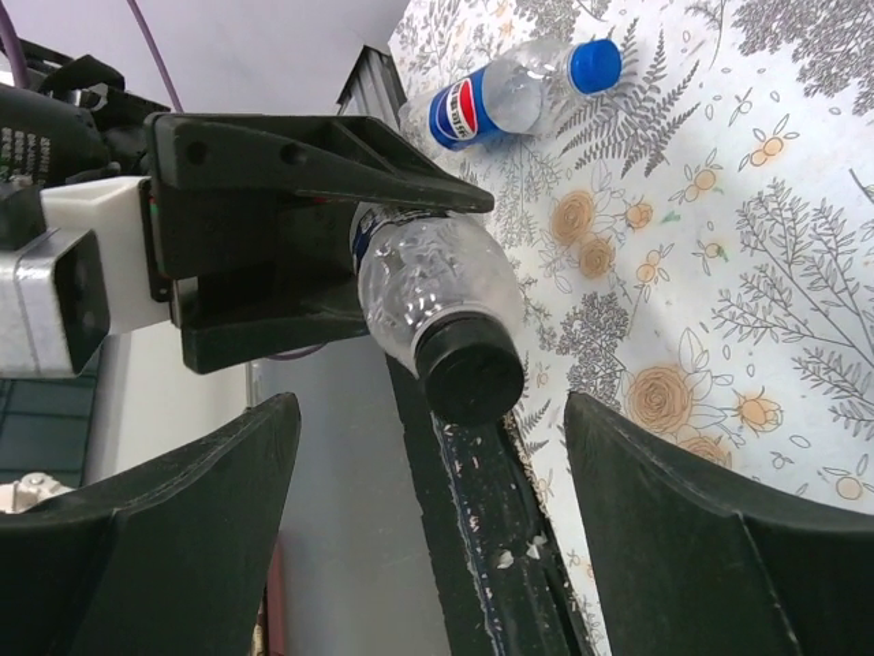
First claim: the black cap at column 469, row 368 is not nearer the camera than the blue cap at column 596, row 60. Second claim: the blue cap at column 596, row 60 is not nearer the camera than the black cap at column 469, row 368. Which is accurate, the second claim or the first claim? Answer: the second claim
Of the statements the blue cap at column 596, row 60 is nearer or the black cap at column 469, row 368 is nearer, regarding closeness to the lens, which one holds? Answer: the black cap is nearer
